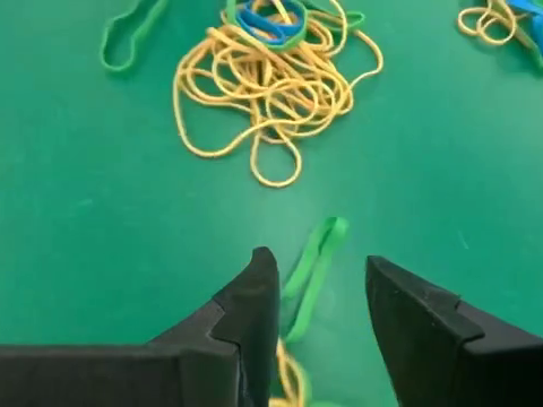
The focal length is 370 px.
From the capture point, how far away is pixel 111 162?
201 millimetres

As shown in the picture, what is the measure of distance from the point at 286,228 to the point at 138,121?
0.340ft

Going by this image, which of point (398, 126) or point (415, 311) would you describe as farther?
point (398, 126)

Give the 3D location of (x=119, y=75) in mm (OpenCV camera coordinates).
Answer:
(-90, -76, 222)

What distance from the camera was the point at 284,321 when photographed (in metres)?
0.18

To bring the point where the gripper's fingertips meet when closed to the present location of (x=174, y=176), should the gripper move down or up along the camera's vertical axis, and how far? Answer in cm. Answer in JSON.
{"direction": "up", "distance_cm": 3.3}

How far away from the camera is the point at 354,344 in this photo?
179 millimetres

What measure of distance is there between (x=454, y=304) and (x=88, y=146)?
195 millimetres

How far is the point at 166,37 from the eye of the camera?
0.24 metres

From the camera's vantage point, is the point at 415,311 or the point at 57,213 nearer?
the point at 415,311

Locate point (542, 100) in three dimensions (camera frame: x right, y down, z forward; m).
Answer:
(0.196, -0.075, 0.255)

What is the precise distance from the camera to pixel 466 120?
240mm

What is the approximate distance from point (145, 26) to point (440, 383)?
0.809ft

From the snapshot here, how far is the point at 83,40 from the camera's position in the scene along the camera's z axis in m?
0.23

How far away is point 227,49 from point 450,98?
0.15 m

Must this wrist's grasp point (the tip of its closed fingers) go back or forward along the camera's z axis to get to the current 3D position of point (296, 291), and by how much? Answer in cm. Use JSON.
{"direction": "forward", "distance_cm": 7.6}

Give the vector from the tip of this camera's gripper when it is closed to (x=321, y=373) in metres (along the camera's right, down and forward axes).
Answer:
(0.008, 0.061, 0.064)

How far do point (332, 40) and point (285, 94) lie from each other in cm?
5.6

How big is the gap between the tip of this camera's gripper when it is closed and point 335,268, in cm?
8.7

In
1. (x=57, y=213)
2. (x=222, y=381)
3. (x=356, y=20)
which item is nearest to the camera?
(x=222, y=381)

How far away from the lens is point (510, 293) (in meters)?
0.20

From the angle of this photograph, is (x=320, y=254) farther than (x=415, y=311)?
Yes

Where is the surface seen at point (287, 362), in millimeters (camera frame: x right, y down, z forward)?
(8, 72, 166)

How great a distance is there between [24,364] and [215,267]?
0.497 feet

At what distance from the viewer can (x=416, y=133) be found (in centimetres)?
23.1

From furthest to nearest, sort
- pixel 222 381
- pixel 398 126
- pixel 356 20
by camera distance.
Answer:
pixel 356 20 → pixel 398 126 → pixel 222 381

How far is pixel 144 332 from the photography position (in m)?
0.17
